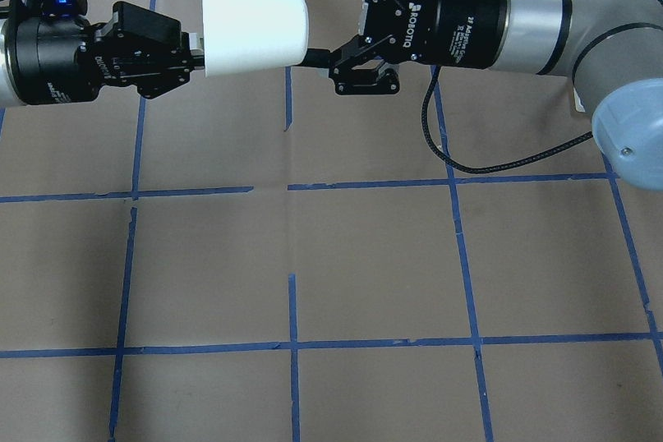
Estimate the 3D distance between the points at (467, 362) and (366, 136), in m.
0.37
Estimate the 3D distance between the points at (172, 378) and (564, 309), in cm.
54.3
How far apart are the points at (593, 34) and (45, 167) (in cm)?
78.7
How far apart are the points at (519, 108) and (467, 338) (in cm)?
38.5
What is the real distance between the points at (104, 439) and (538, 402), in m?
0.56
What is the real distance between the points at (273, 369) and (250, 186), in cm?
27.9
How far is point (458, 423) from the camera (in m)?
0.74
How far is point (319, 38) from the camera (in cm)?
99.7
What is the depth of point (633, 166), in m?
0.39
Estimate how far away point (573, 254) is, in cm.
82.1
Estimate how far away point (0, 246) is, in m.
0.87
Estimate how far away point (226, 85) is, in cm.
96.4
